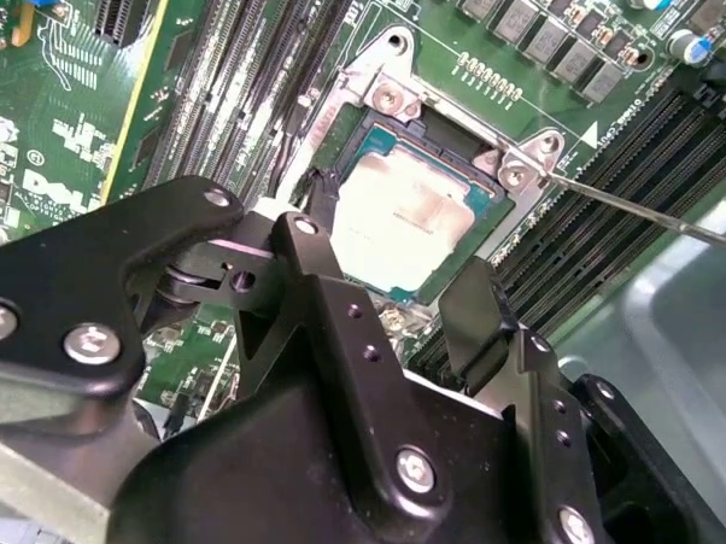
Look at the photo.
**Question:** How far does the open socket @ x=505, y=169 sit from the thin socket lever @ x=654, y=214? Reply in plain English.
**Answer:** A straight line from the thin socket lever @ x=654, y=214 to the open socket @ x=505, y=169 would be 47mm long.

**Question:** The cpu @ x=407, y=221 is further than the thin socket lever @ x=654, y=214 by how much? Reply in plain English.
**Answer:** Subtracting the depth of the thin socket lever @ x=654, y=214 from that of the cpu @ x=407, y=221 gives 46mm.

**Question:** I'm checking: the open socket @ x=505, y=169 further than 72mm from the camera? Answer yes or no.
**Answer:** yes

**Question:** Could you check which is nearer to the camera, the spot at pixel x=467, y=192 or the spot at pixel x=372, y=477? Reply in plain English.
**Answer:** Looking at the spot at pixel x=467, y=192 and the spot at pixel x=372, y=477, the camera sits closer to the spot at pixel x=372, y=477.

**Question:** Is the distance from the camera to the spot at pixel x=573, y=407 greater than the distance to the spot at pixel x=41, y=97? Answer yes or no.
**Answer:** no

**Question:** Judge whether the spot at pixel x=286, y=432 lies more than 140mm away from the camera. Answer yes or no.
**Answer:** no

**Question:** If you measured straight from the spot at pixel x=573, y=407 to the cpu @ x=407, y=221 with a ruler, what would you get? Reply in plain English.
**Answer:** In the real scene, the spot at pixel x=573, y=407 and the cpu @ x=407, y=221 are separated by 79mm, point to point.

